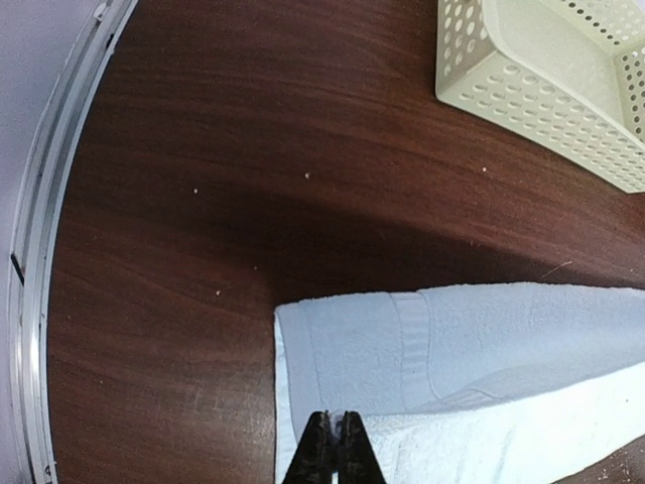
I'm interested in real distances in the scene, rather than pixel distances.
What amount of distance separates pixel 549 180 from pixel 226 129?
0.836ft

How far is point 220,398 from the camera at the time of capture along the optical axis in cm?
18.6

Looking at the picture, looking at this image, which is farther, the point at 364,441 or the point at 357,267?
the point at 357,267

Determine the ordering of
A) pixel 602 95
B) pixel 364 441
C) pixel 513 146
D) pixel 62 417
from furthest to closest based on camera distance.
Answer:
pixel 602 95 > pixel 513 146 > pixel 62 417 > pixel 364 441

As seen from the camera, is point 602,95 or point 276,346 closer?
point 276,346

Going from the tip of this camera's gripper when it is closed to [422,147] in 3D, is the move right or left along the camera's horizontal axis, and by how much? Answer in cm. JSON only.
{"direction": "right", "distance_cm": 6.1}

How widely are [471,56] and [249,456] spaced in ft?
0.921

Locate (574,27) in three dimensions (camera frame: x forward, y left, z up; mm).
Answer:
(261, -280, 257)

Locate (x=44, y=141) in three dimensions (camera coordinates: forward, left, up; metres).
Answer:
(0.193, 0.227, 0.087)

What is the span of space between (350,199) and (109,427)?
217 millimetres

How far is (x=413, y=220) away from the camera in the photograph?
213mm

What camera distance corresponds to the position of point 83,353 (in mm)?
167

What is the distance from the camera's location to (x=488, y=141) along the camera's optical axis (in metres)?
0.228

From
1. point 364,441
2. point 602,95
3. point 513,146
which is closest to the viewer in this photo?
point 364,441

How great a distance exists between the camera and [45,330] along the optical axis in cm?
16.1

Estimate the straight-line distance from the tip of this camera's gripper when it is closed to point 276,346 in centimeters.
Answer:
10.7

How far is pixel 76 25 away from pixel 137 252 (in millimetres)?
219

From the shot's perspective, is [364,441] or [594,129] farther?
[594,129]

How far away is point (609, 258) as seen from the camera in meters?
0.265

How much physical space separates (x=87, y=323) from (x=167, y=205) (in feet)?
0.295

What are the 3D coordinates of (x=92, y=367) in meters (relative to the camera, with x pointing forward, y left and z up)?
(0.168, 0.149, -0.072)

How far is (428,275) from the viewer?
0.708 ft

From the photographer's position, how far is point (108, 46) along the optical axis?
0.179 meters

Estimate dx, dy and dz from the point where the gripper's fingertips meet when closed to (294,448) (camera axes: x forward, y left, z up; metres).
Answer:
(0.102, 0.025, -0.075)

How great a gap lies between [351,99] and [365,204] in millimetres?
70

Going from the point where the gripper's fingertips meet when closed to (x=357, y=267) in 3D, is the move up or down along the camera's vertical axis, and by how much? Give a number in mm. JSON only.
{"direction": "up", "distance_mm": 43}

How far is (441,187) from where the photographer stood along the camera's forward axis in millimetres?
218
